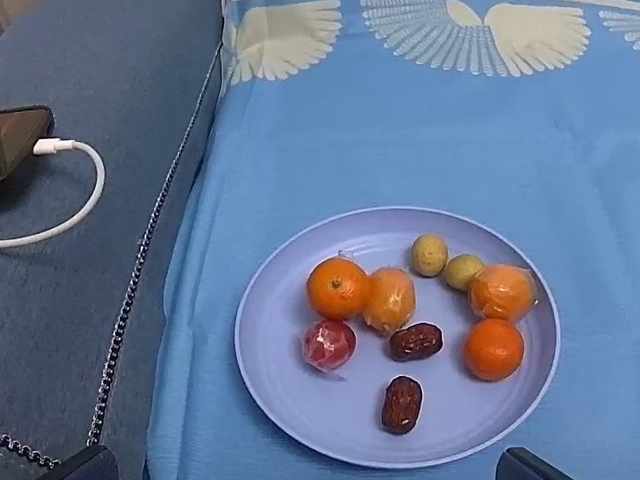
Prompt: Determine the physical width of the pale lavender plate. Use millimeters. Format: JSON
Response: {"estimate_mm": 203}

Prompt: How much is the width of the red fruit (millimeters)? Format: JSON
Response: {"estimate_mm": 34}

